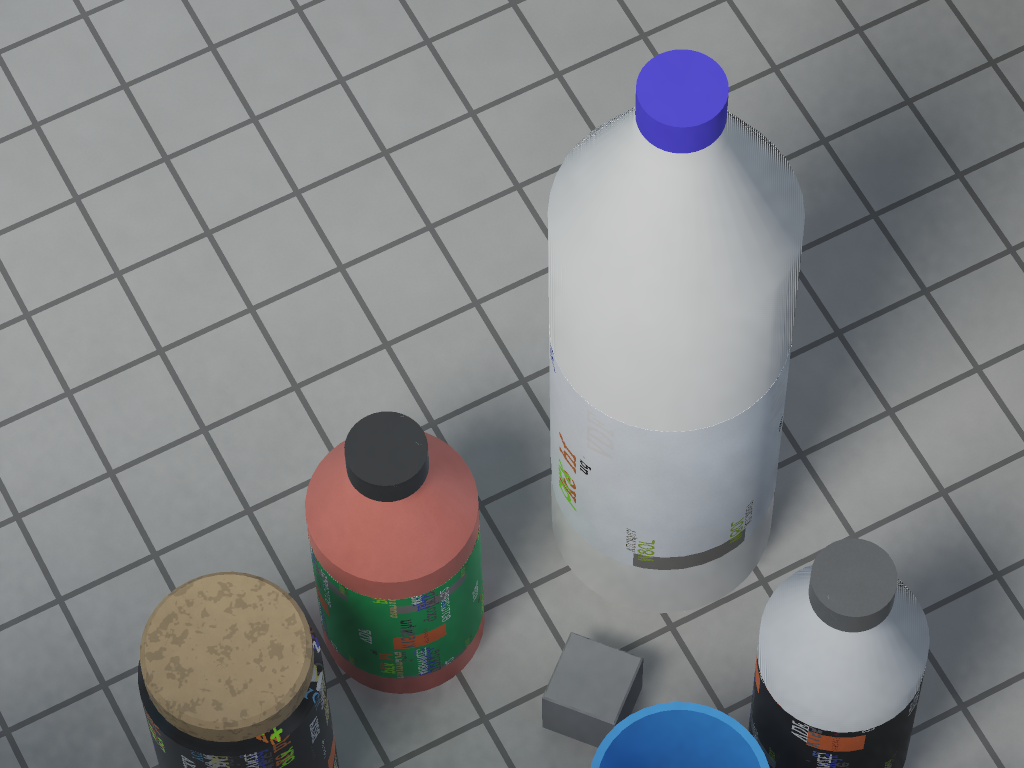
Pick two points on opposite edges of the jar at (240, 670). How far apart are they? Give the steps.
Actual size ≈ 6.6 cm
Opposite edges: (138, 670), (323, 670)
Apparent size = 323 - 138 = 185 px
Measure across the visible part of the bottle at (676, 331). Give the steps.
Actual size ≈ 8.6 cm
Opposite edges: (549, 331), (792, 331)
Apparent size = 792 - 549 = 243 px
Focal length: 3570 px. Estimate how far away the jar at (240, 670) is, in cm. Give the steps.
Depth = focal length × actual size / apparent size = 3570 × 6.6 / 185 = 127.4 cm
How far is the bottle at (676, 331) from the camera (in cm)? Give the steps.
Depth = focal length × actual size / apparent size = 3570 × 8.6 / 243 = 126.3 cm
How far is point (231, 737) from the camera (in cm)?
124.6
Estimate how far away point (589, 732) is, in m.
1.367
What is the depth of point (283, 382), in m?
1.456
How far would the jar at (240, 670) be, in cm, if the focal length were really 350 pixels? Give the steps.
Depth = focal length × actual size / apparent size = 350 × 6.6 / 185 = 12.5 cm
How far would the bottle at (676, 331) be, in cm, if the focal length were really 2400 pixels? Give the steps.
Depth = focal length × actual size / apparent size = 2400 × 8.6 / 243 = 84.9 cm
